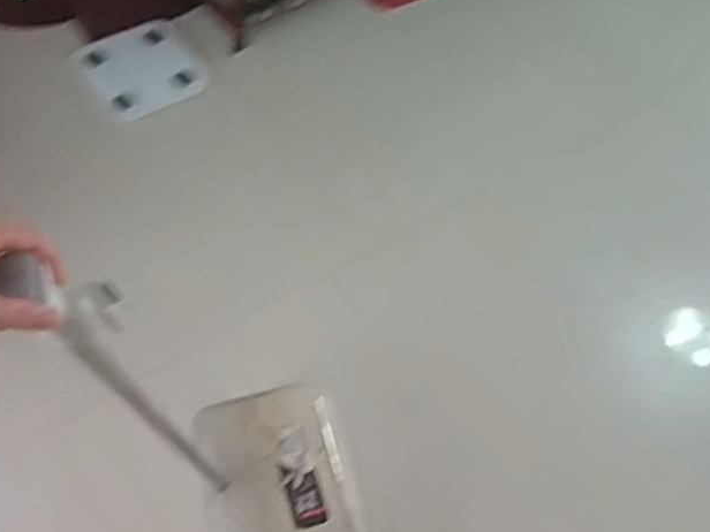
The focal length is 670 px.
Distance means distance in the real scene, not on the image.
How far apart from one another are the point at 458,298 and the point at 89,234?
42.58 inches

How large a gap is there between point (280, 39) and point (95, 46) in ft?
1.693

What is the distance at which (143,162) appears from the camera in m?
1.789

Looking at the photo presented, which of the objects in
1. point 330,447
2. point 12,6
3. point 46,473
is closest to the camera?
point 46,473

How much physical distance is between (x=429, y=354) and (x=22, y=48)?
138.6 centimetres

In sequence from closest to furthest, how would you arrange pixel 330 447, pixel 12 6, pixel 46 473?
pixel 46 473, pixel 330 447, pixel 12 6

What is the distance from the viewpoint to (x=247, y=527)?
100.7 centimetres

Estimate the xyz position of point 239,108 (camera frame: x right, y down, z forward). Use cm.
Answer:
(-32.9, -44.2, 184.9)

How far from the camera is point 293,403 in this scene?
1145 millimetres

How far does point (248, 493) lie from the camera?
1008 mm

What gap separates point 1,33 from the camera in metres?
1.693

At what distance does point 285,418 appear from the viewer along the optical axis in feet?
3.718

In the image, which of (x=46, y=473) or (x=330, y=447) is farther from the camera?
(x=330, y=447)

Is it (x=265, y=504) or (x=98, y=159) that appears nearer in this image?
(x=265, y=504)

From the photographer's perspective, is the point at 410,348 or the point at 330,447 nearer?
the point at 330,447

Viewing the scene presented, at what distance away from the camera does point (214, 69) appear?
1756 mm

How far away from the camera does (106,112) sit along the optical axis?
5.479ft

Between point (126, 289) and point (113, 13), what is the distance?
0.773 metres

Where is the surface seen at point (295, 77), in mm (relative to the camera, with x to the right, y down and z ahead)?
(-175, -539, 1905)

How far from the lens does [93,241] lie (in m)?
1.810

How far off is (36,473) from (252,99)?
1.222 m

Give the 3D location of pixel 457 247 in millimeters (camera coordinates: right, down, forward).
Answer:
(289, -57, 2029)

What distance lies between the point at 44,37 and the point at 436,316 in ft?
4.361
